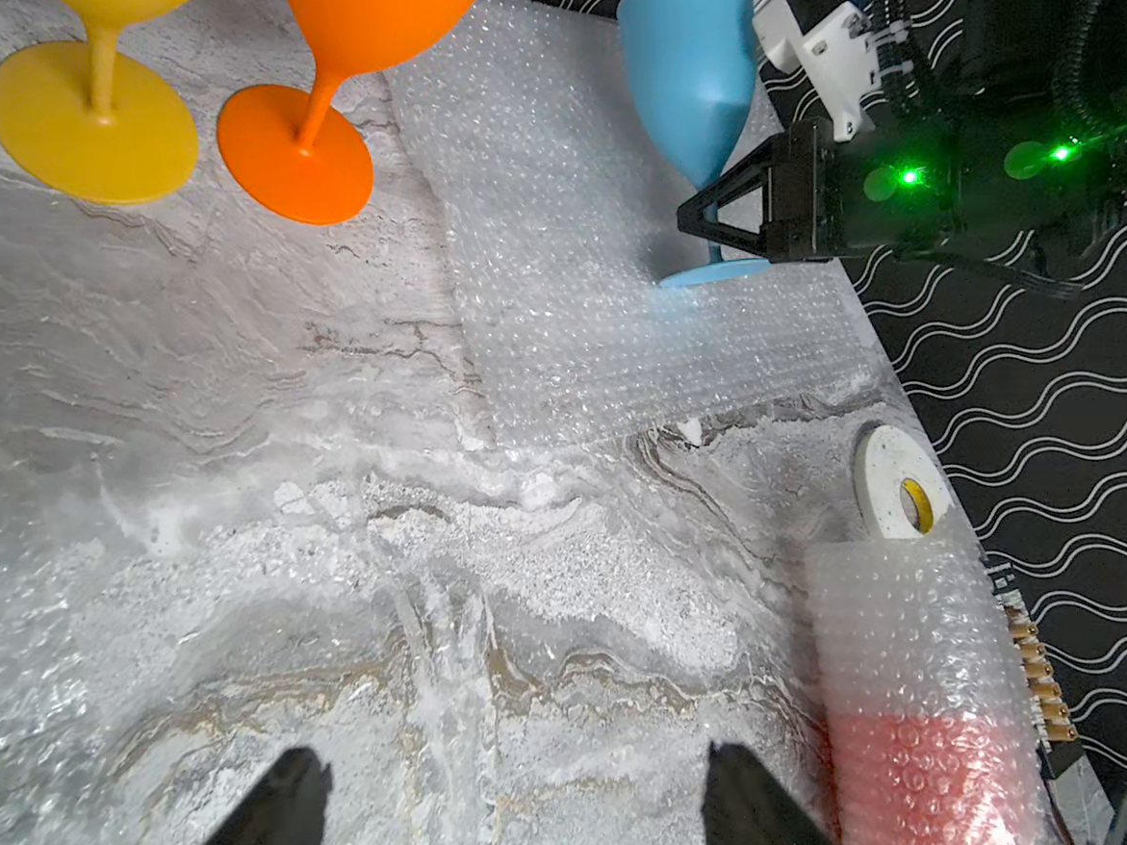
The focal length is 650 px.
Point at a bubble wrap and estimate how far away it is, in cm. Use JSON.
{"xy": [603, 354], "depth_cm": 38.8}
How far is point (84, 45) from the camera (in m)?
0.28
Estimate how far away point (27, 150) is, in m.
0.25
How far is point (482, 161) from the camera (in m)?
0.39
